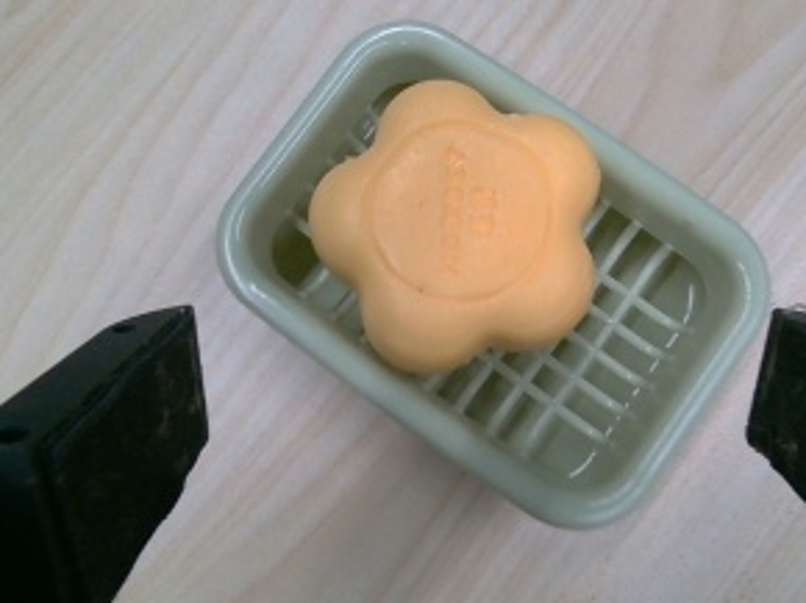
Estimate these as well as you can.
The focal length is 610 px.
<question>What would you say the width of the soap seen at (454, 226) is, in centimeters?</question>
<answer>about 5.6 cm</answer>
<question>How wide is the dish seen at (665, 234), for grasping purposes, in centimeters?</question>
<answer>about 8.5 cm</answer>
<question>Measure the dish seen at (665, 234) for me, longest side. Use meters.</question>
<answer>about 0.122 m</answer>
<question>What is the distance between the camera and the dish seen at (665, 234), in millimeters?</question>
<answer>about 150 mm</answer>
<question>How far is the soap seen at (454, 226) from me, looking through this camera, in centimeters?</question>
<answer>about 11.9 cm</answer>
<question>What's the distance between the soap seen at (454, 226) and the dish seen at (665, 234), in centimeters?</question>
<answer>about 6.2 cm</answer>
